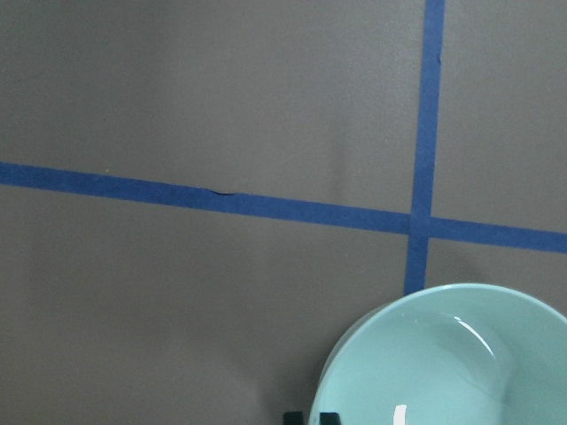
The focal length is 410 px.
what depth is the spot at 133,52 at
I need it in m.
0.192 meters
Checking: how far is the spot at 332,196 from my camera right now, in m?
0.194 meters
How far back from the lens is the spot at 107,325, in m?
0.183 meters
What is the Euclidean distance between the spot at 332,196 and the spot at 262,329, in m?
0.070 meters
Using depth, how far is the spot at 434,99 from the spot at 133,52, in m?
0.145 meters
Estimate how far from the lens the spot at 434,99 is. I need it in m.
0.200 meters
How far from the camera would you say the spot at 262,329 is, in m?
0.188 meters
